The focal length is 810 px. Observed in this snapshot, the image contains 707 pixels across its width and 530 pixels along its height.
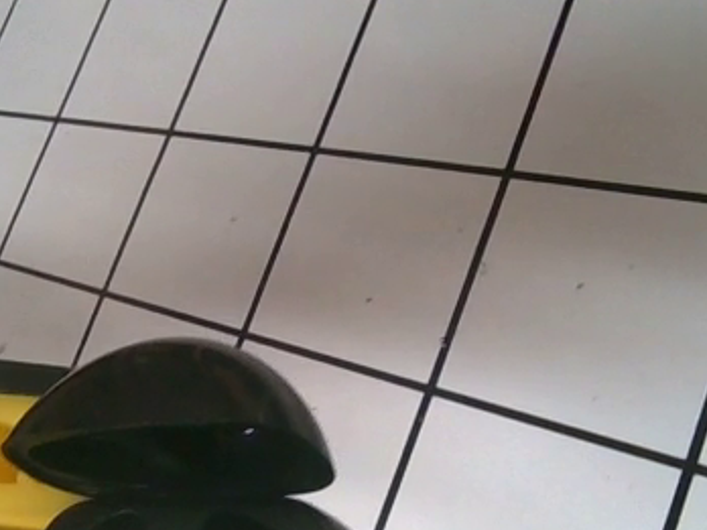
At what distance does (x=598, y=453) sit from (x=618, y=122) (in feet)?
0.45

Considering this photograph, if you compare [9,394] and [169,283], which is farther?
[169,283]

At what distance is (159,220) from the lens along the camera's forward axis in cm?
43.9

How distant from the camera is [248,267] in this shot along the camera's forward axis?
1.320 ft

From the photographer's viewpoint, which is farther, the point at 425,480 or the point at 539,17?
the point at 539,17

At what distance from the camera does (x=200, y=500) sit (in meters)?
0.10

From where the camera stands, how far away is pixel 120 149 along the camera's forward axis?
1.556 ft

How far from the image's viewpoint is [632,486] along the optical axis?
29.7 centimetres

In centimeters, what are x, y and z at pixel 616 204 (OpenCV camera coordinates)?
(10.3, -2.3, 34.1)

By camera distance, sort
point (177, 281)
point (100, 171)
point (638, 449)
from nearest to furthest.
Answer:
point (638, 449) → point (177, 281) → point (100, 171)

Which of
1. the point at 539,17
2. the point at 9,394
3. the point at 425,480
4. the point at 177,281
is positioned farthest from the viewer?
the point at 177,281

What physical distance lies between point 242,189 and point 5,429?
1.022 feet

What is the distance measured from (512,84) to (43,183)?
28.8 cm

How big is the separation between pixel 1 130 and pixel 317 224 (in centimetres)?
27.0

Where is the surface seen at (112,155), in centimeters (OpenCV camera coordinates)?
(-14.4, -6.6, 47.5)

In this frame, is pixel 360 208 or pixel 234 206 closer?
pixel 360 208

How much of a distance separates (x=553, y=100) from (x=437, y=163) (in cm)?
5.5

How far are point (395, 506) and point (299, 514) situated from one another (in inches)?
9.45

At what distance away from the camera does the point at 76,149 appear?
0.49 metres

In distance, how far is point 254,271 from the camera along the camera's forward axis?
0.40 metres

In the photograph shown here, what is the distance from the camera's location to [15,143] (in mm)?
520

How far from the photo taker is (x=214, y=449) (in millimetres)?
96

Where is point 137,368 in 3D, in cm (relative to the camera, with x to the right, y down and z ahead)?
(-2.8, 1.3, 9.9)
